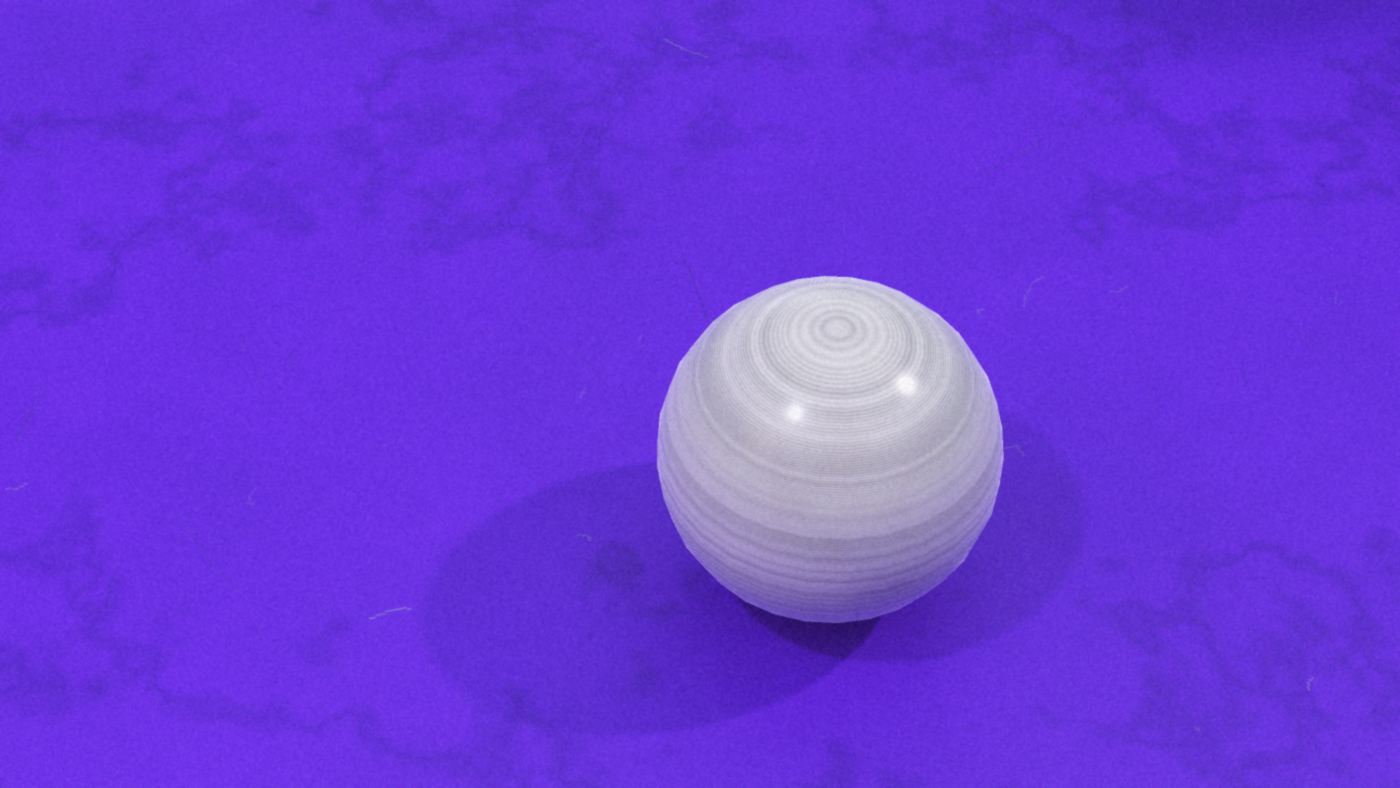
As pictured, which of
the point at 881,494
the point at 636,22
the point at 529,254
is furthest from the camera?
the point at 636,22

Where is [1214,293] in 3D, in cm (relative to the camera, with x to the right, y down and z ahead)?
(11.7, -2.3, 51.0)

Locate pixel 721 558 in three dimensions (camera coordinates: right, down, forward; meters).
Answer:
(0.004, 0.031, 0.416)

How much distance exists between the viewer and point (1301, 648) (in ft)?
1.449

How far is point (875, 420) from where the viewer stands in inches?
15.74

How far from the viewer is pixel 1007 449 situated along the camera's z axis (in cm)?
47.7

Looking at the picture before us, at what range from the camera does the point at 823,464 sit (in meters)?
0.399

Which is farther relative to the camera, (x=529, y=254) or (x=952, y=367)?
(x=529, y=254)

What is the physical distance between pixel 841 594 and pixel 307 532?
0.387 feet

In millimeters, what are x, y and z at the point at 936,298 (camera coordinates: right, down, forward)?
(54, -22, 508)

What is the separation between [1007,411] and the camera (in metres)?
0.484

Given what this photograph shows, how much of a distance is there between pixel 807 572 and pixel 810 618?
0.019 m

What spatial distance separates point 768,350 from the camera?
0.407m

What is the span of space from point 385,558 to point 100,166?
14.4 cm

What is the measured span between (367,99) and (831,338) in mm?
194

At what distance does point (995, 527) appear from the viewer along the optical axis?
46.2 cm

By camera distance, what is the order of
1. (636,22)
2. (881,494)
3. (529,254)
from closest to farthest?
(881,494), (529,254), (636,22)

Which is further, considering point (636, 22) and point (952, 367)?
point (636, 22)

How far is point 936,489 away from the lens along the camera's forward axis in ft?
1.328

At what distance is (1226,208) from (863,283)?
143mm

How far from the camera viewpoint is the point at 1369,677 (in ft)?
1.433

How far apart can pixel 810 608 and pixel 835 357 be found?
49mm
